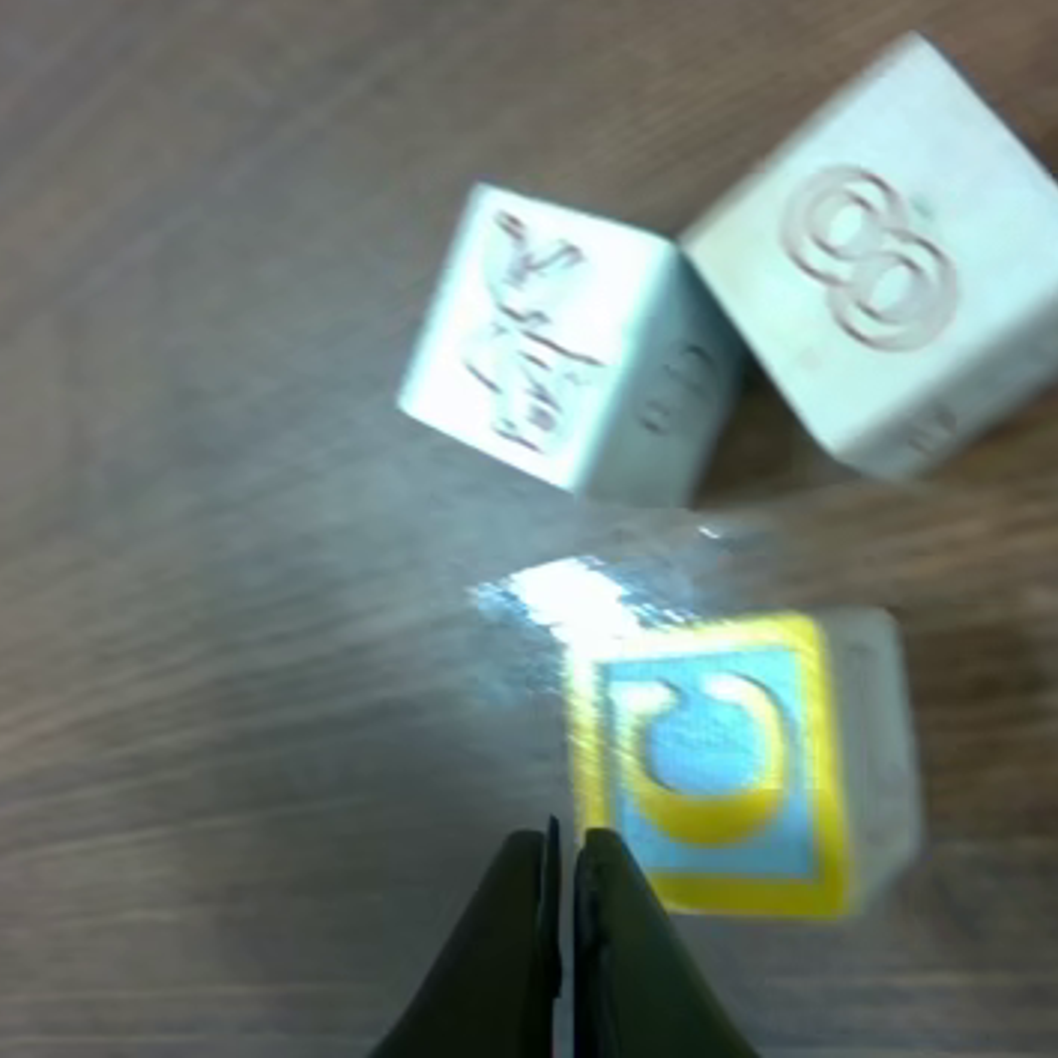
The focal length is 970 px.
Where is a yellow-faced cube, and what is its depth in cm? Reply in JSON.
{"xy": [736, 715], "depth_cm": 9.7}
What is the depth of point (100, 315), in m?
0.21
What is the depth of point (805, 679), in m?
0.09
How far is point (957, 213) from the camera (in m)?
0.09
